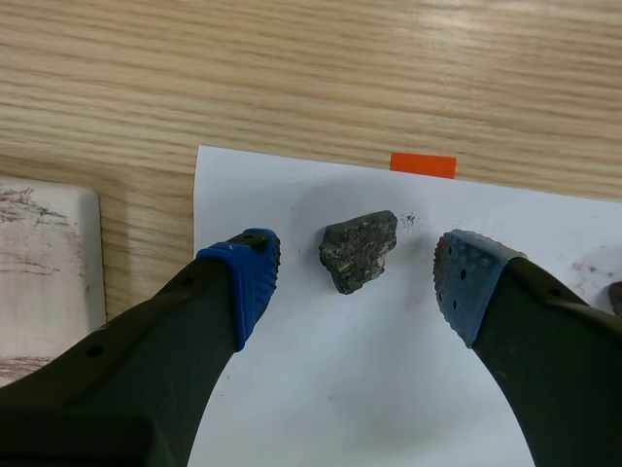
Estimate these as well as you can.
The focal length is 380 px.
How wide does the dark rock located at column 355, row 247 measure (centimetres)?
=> 2.5 centimetres
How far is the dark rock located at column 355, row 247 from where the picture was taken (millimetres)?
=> 117 millimetres
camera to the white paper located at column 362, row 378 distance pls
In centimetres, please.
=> 14.7 centimetres
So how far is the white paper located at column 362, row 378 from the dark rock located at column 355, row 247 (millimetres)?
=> 60 millimetres
